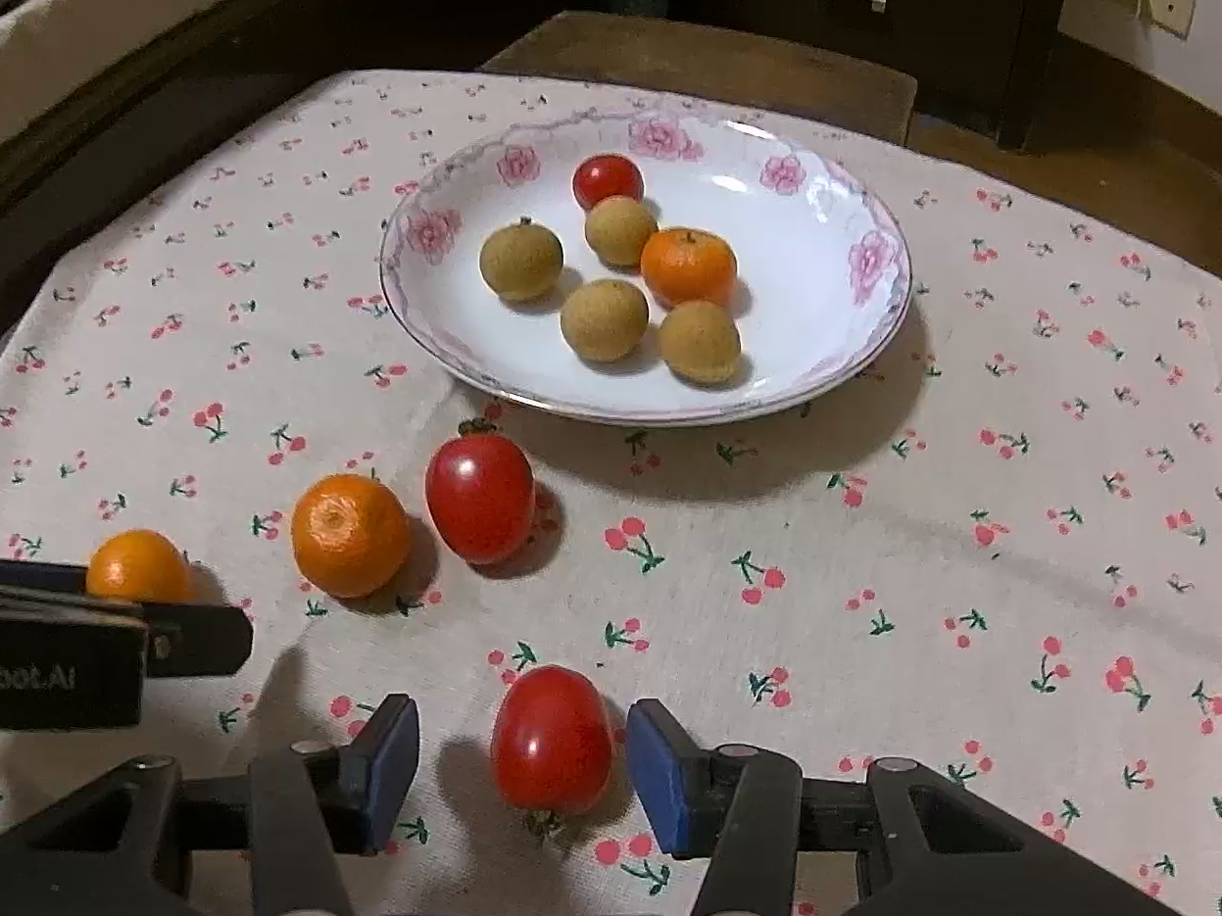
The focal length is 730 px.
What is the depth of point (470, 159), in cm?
27.2
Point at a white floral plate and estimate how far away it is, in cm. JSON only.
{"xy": [820, 299], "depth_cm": 23.7}
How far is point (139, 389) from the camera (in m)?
0.27
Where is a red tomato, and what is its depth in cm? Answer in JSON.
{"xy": [549, 737], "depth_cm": 14.2}
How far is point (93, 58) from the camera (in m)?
0.29
